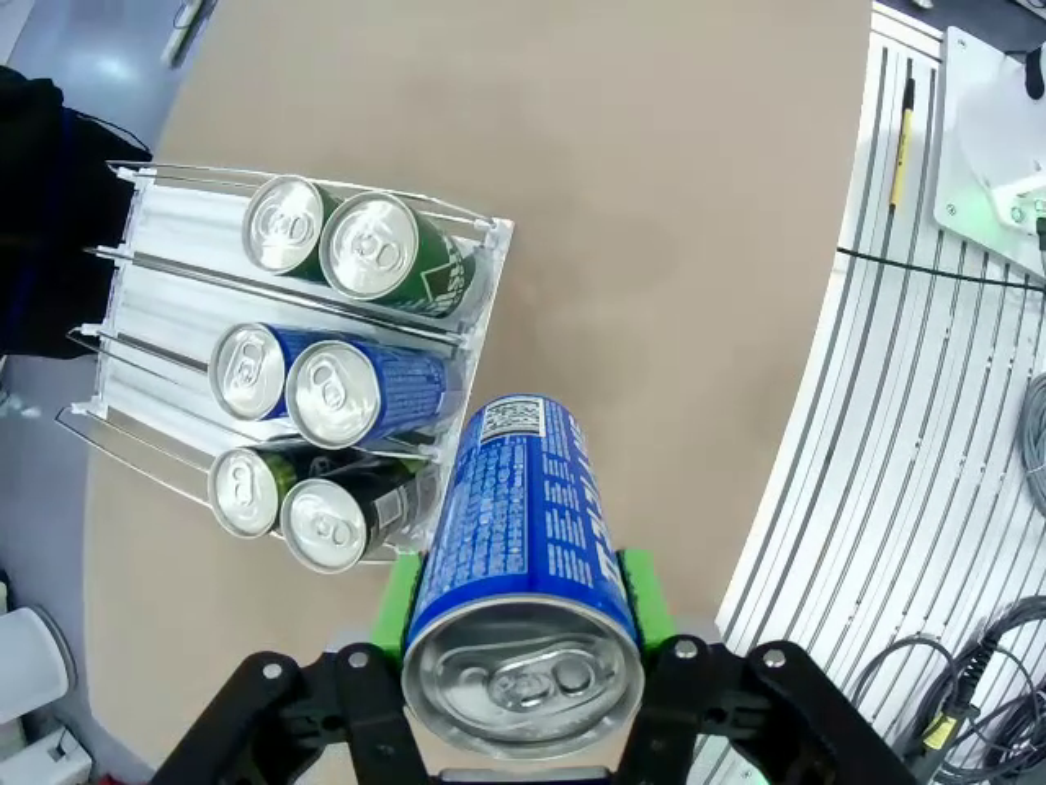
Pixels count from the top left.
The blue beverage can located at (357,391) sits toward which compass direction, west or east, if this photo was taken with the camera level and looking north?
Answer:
West
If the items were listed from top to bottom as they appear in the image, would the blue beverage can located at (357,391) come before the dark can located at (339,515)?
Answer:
Yes
